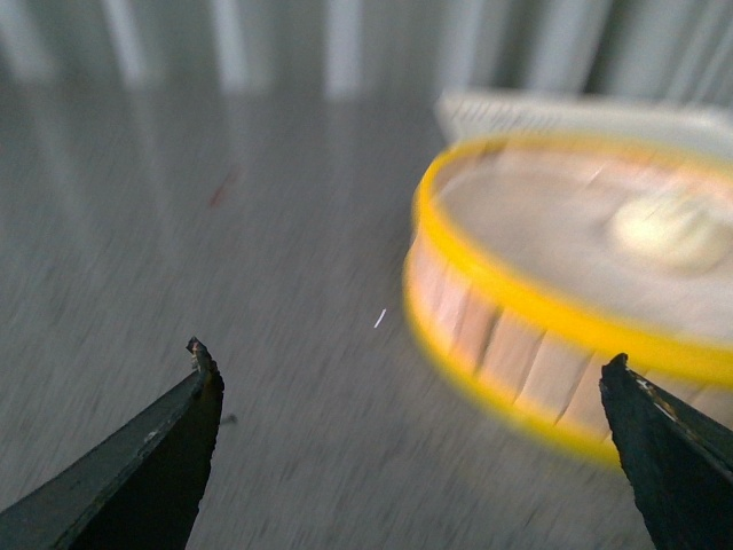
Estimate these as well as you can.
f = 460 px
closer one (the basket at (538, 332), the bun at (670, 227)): basket
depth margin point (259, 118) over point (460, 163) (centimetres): 20.9
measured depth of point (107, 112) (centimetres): 48.5
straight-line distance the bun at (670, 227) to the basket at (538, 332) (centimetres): 16.4
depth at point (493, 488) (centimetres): 16.9
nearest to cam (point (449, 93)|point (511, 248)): point (511, 248)
